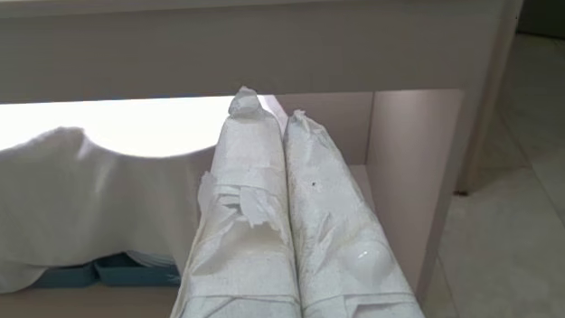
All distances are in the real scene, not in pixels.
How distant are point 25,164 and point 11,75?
0.241 metres

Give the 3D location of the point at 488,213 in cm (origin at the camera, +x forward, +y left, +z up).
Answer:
(147.4, -49.7, -13.3)

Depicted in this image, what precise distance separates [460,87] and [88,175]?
1.451 feet

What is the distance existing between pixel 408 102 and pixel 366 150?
284 millimetres

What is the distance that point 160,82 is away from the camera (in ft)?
1.681

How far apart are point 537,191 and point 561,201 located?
0.060 m

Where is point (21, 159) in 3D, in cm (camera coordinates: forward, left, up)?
(70.5, 32.5, 0.0)

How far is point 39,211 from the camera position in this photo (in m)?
0.739

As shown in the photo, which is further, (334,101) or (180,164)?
(334,101)

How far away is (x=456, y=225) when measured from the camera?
1.440 m

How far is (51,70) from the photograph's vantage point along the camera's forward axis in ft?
1.628

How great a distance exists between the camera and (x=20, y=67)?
1.611 ft

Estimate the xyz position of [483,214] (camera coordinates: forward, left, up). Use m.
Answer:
(1.474, -0.484, -0.136)

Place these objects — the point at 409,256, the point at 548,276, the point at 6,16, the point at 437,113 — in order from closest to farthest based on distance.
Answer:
1. the point at 6,16
2. the point at 437,113
3. the point at 409,256
4. the point at 548,276

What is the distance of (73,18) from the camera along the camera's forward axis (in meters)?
0.464

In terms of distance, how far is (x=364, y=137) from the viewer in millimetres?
1005

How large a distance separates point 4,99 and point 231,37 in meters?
0.217

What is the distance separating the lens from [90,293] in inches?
32.44

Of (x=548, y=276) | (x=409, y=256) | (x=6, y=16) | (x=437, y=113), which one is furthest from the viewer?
(x=548, y=276)

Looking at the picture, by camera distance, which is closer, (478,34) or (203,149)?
(478,34)

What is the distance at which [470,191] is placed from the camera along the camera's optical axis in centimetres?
152.7

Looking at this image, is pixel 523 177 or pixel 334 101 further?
pixel 523 177

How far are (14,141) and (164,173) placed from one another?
19.8 cm
